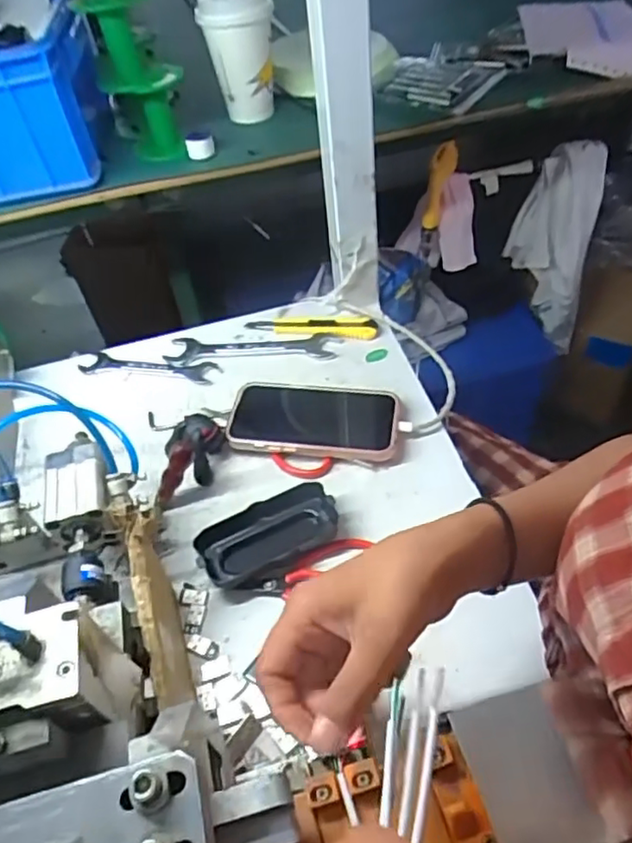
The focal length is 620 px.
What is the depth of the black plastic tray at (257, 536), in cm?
48.7
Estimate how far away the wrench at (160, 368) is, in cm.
64.6
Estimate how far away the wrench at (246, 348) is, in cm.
64.6
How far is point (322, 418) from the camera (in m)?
0.56
